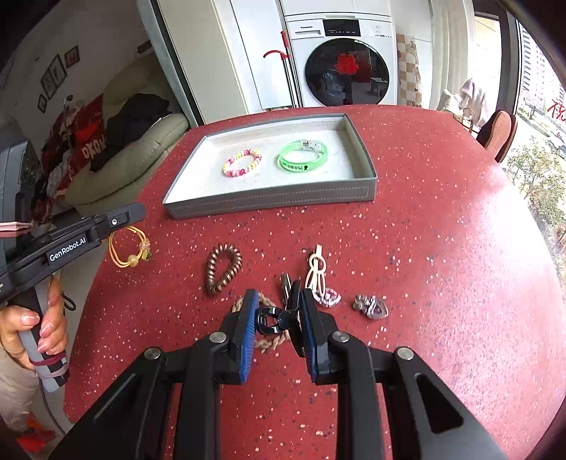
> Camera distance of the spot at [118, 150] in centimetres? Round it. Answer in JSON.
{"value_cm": 94}
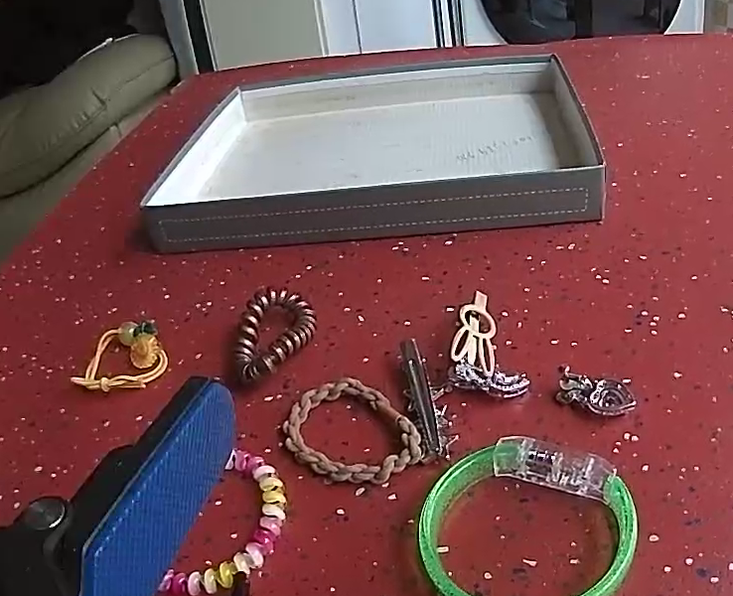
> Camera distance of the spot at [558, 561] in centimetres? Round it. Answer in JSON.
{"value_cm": 19}
